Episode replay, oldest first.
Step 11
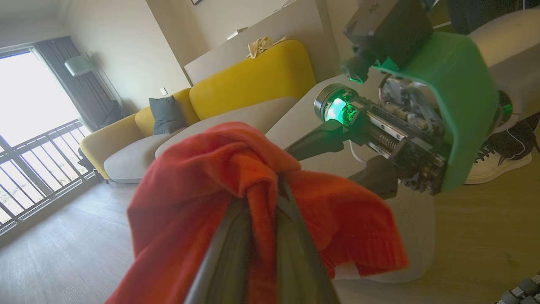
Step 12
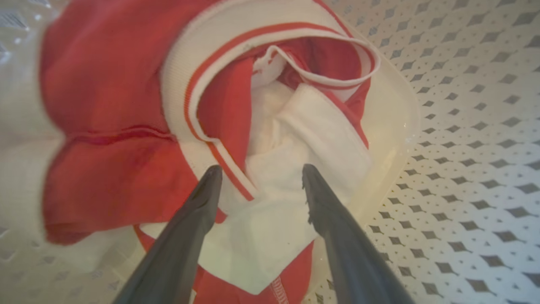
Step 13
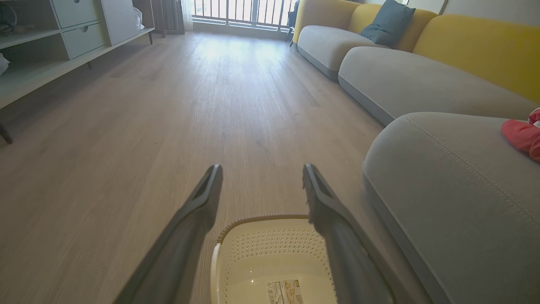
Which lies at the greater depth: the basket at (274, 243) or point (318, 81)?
point (318, 81)
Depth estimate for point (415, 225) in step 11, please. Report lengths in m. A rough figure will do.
0.4
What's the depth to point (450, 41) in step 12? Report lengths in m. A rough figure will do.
0.1
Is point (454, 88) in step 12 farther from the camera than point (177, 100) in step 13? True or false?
false
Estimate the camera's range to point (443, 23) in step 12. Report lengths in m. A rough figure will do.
0.1
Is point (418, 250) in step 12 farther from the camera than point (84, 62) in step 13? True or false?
false
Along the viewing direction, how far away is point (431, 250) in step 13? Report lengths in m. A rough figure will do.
0.4
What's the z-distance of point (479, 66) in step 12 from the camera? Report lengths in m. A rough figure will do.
0.1
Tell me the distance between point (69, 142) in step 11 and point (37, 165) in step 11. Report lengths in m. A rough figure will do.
0.4
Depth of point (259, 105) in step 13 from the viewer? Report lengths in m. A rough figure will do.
1.3
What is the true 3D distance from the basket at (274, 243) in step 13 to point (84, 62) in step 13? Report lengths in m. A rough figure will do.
1.4
